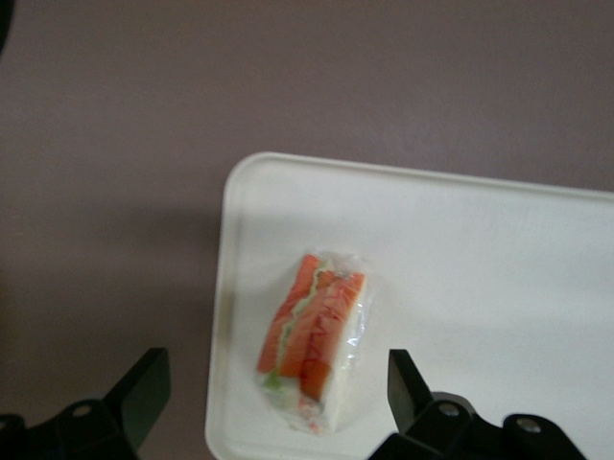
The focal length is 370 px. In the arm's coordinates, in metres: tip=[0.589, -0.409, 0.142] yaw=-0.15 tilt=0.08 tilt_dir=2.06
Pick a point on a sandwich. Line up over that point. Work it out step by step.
Sandwich: pixel (315, 353)
Where the gripper would land: (298, 294)
Gap right in the image ~ 0.013 m
Gap up in the image ~ -0.021 m
Image right, in the arm's axes = (cos(yaw), sin(yaw)) = (cos(-0.15), sin(-0.15)) = (0.989, -0.149)
Image up, in the arm's axes = (-sin(yaw), cos(yaw)) = (0.149, 0.989)
Move = gap right * image right + gap up * image up = 0.013 * (0.989, -0.149) + (-0.021) * (0.149, 0.989) = (0.010, -0.023) m
Target = tip + move = (0.589, -0.409) + (0.010, -0.023) = (0.599, -0.432) m
Distance to move = sqrt(0.010**2 + (-0.023)**2) = 0.025 m
Lined up already (within 0.02 m)? 0.025 >= 0.02, so no
